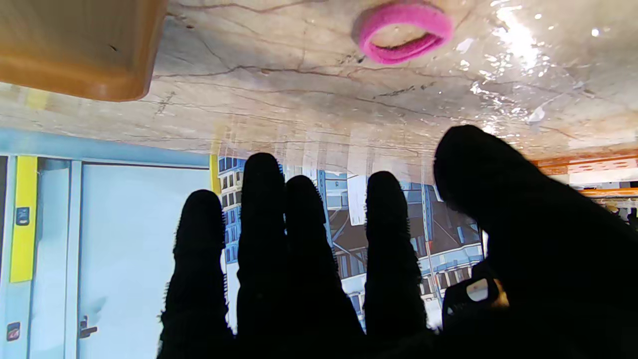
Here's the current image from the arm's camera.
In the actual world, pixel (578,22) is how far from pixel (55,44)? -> Approximately 239 mm
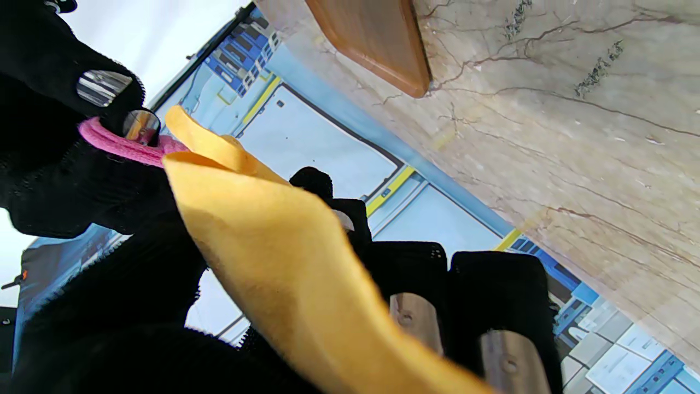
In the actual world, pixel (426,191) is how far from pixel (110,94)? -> Approximately 499 mm
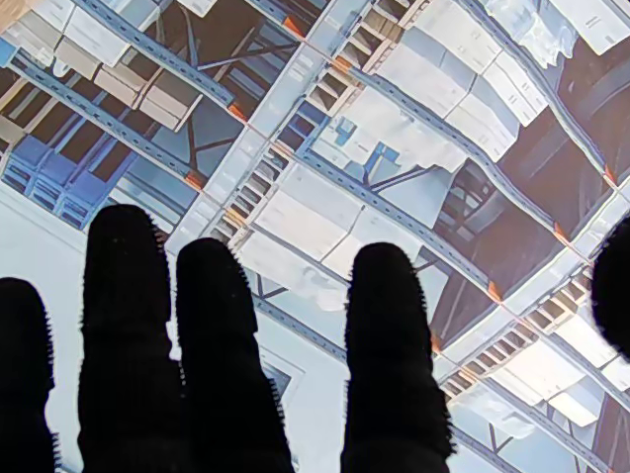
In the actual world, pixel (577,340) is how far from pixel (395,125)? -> Approximately 352 mm
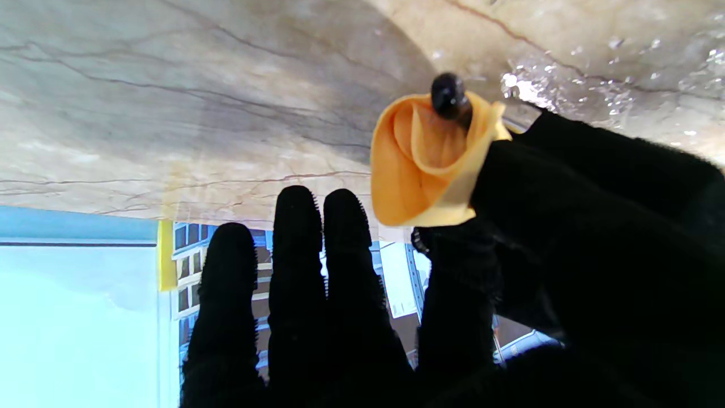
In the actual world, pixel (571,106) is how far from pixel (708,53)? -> Approximately 51 mm
